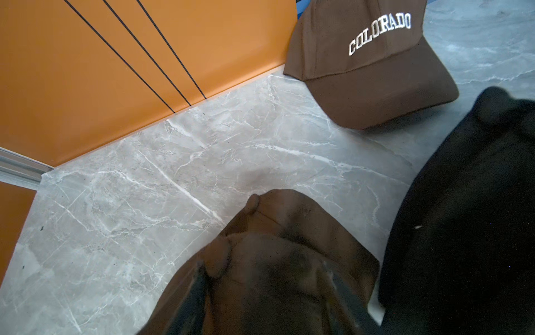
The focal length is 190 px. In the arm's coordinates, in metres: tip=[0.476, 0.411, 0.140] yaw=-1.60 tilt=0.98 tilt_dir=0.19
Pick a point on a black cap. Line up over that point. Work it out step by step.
Black cap: pixel (463, 217)
Where the gripper would land: (297, 271)
Gap right in the image ≈ 0.107 m
Gap up in the image ≈ 0.027 m
Image right, in the arm's axes = (cos(yaw), sin(yaw)) = (cos(-1.60), sin(-1.60)) = (-0.029, -1.000)
Image up, in the arm's axes = (-sin(yaw), cos(yaw)) = (1.000, -0.029)
Move = gap right × image right + gap up × image up = 0.107 × (-0.029, -1.000) + 0.027 × (1.000, -0.029) = (0.024, -0.108) m
New position = tip + move = (0.476, 0.411) + (0.024, -0.108) = (0.500, 0.303) m
Length of the move = √(0.024² + (-0.108)²) = 0.111 m
Lined up before the move (within 0.02 m)? 0.111 ≥ 0.02, so no
